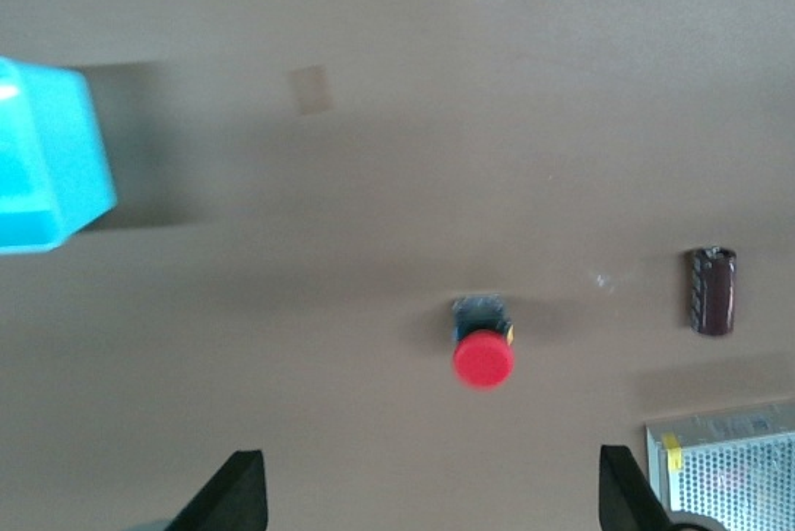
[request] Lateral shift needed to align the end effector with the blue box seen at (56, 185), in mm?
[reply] left by 239
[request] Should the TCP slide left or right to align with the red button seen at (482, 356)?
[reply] right
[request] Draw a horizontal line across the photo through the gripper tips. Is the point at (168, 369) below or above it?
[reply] above
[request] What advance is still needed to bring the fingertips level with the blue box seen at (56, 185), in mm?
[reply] 180
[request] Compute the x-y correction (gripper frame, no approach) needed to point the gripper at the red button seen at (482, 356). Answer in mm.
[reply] right by 17, then down by 28
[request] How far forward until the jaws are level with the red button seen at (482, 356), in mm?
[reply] 206
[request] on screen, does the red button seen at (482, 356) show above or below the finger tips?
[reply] above
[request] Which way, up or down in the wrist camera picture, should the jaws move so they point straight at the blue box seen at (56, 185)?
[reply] up
